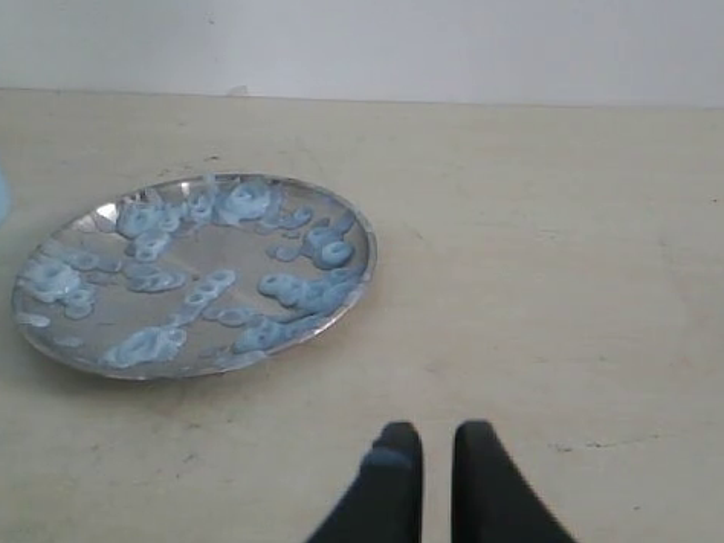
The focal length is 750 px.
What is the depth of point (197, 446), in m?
0.34
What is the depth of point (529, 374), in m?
0.39
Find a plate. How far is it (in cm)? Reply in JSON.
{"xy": [196, 273], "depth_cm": 45.1}
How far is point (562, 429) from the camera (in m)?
0.35
